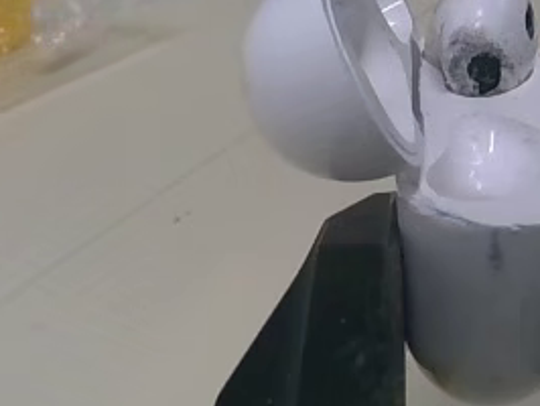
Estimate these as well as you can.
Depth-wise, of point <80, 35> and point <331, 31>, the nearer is point <331, 31>.
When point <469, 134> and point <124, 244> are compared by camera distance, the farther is point <124, 244>.
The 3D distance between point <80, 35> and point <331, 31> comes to 0.52 m.
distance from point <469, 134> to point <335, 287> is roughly 0.02 m
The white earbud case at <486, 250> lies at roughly 0.07 m from the camera.
